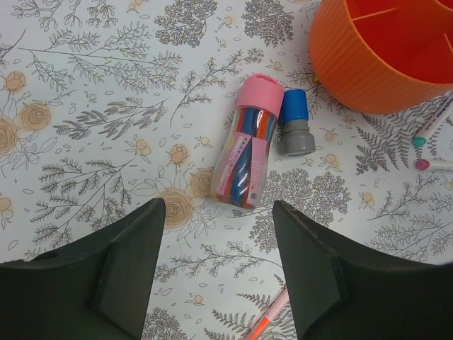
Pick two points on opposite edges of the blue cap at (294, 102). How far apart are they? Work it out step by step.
Actual size ≈ 3.0 cm
Opposite edges: (294, 89), (294, 119)
Size in the image = 119 − 89 = 30 px
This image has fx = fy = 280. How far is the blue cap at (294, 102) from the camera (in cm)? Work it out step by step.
Distance = focal length × actual size ÷ size in the image = 280 × 3.0 ÷ 30 = 28.0 cm
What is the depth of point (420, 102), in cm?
25.0
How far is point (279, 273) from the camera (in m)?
0.287
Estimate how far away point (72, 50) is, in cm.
27.6
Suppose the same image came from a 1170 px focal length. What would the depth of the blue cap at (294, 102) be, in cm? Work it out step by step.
Distance = focal length × actual size ÷ size in the image = 1170 × 3.0 ÷ 30 = 117.0 cm
